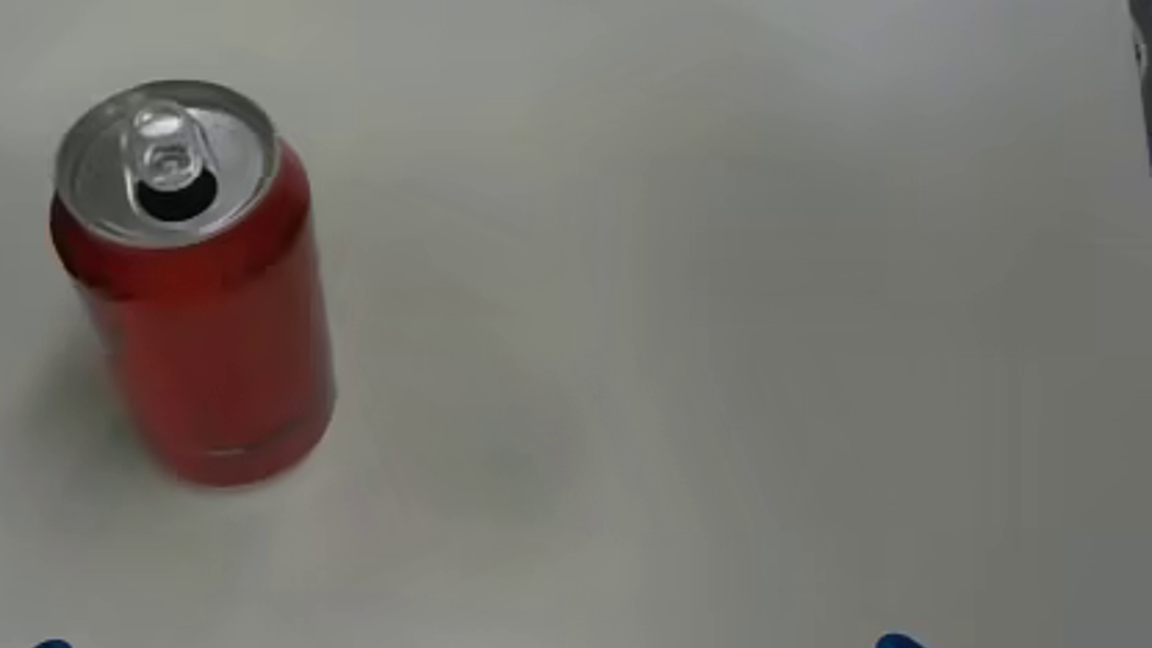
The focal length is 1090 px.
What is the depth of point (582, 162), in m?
0.445
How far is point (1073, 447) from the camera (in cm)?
38.7
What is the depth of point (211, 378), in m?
0.295
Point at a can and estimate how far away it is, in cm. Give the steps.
Location: (195, 247)
Edge pixels: (98, 328), (312, 231)
Size in pixels = sqrt((312 - 98)^2 + (328 - 231)^2) = 235 px
True size ≈ 6.0 cm
Depth = focal length * true size / size in pixels = 1090 * 6.0 / 235 = 27.8 cm
